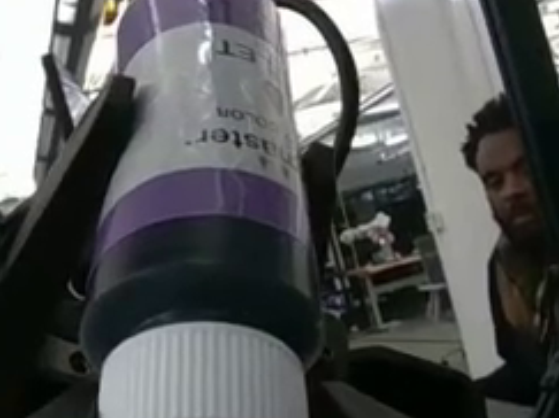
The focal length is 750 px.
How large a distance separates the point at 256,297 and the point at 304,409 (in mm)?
16

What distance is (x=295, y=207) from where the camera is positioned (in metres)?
0.114

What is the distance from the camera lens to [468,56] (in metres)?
3.652

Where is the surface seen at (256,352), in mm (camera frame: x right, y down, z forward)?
(-3, 18, 93)

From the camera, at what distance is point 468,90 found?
3.651m

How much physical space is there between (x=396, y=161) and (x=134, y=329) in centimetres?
488.7

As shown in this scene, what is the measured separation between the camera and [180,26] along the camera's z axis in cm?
13.7

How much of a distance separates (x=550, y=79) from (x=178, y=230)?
0.662 meters

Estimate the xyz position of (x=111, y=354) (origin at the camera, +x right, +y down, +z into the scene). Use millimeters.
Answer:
(-22, 19, 95)

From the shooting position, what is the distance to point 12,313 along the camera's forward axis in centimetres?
13.2

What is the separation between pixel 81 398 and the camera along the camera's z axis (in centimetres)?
9.3

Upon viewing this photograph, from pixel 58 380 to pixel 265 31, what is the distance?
86 mm

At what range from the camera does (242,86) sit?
12.6 cm

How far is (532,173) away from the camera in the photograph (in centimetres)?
70.7

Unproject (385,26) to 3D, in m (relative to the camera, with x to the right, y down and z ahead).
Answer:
(0.495, -0.891, 3.927)

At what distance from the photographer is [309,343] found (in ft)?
0.335

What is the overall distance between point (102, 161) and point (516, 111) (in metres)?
0.637

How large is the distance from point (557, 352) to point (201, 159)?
0.642 metres
